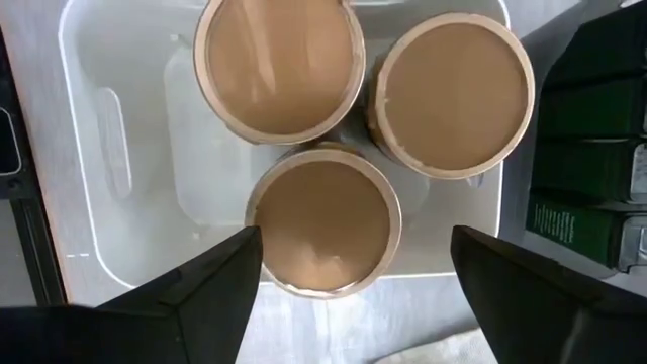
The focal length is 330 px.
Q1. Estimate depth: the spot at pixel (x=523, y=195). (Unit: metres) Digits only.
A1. 0.244

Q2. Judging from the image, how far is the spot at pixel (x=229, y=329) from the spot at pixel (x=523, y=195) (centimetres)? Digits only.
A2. 23.7

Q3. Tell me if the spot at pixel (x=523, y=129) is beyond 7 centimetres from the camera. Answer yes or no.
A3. yes

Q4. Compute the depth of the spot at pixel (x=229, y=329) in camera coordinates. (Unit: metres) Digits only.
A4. 0.081

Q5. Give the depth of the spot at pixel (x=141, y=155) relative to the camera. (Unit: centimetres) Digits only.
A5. 19.3

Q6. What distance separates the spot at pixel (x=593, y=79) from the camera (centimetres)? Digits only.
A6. 17.2

